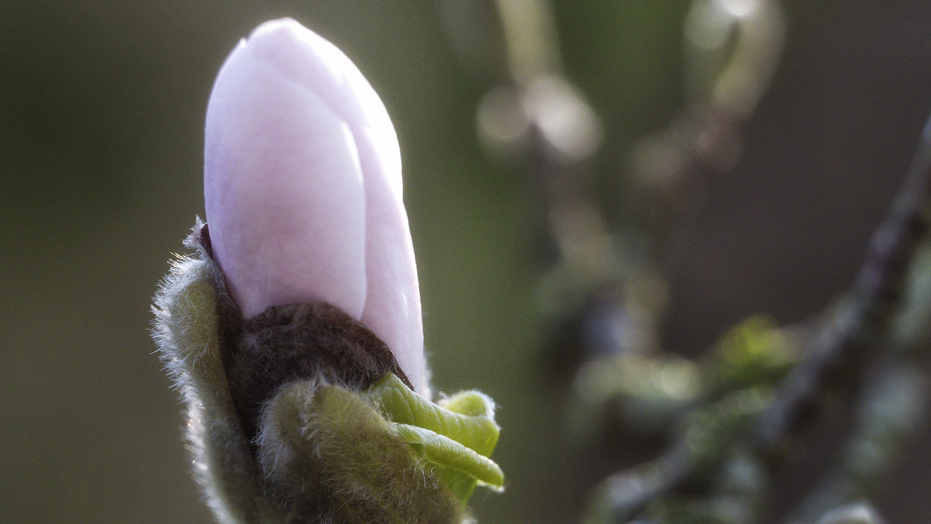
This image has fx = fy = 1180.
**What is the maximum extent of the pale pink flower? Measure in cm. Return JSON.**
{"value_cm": 3.8}

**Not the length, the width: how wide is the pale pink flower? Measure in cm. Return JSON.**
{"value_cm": 1.9}

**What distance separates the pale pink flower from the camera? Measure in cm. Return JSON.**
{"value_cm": 11.2}

